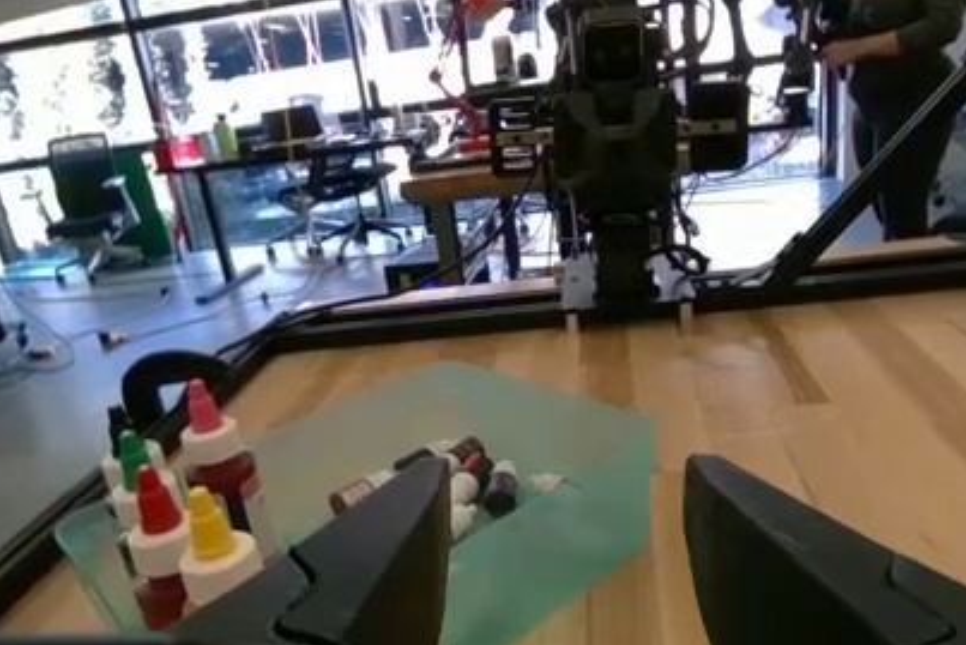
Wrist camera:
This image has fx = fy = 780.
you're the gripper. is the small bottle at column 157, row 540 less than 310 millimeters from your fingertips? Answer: yes
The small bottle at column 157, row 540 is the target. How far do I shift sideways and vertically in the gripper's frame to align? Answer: left 140 millimeters, down 108 millimeters
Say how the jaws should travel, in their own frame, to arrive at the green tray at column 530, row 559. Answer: right 2 millimeters, down 147 millimeters, forward 200 millimeters
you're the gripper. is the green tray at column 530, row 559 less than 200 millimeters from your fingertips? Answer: no
